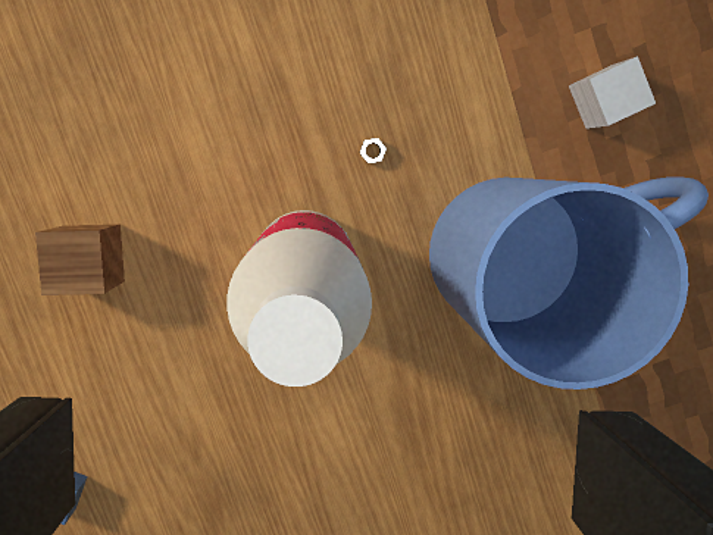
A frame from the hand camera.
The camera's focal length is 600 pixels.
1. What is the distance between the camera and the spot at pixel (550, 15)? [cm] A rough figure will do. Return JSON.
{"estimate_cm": 34}
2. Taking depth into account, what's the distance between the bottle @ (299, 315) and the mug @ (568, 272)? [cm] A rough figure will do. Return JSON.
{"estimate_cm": 22}
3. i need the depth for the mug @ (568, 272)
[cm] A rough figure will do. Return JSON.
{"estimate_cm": 36}
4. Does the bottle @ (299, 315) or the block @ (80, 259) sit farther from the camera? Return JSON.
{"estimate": "block"}
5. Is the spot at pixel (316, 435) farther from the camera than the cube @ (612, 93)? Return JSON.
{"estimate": true}
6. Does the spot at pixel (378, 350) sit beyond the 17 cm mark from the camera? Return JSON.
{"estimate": true}
